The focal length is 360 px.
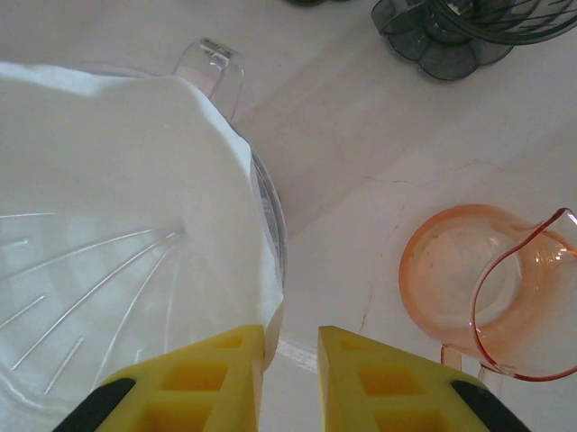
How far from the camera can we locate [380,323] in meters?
0.271

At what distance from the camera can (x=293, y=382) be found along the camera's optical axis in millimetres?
276

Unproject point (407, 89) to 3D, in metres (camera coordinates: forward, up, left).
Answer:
(0.257, 0.092, -0.088)

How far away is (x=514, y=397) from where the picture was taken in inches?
10.75

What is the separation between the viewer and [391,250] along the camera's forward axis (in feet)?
0.874

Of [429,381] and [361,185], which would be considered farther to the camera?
[361,185]

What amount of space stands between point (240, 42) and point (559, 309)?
0.312m

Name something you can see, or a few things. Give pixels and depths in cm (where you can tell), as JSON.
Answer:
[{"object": "white coffee filter", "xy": [117, 153]}, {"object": "clear dripper", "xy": [212, 67]}, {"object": "table", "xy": [361, 135], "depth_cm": 26.0}, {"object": "orange dripper", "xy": [469, 279], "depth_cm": 26.5}]

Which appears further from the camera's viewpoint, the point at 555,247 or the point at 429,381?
the point at 555,247

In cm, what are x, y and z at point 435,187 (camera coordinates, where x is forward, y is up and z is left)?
(26.2, 2.1, -11.0)

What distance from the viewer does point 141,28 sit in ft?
0.844

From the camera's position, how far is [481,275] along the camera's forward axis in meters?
0.258

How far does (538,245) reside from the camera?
0.263 metres

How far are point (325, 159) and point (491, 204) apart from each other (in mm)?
128

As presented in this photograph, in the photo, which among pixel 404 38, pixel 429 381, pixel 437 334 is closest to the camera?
pixel 429 381

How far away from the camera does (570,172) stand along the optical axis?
0.851 feet

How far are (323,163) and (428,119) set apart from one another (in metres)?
0.084

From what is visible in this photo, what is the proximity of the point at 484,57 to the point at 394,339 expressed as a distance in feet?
0.706
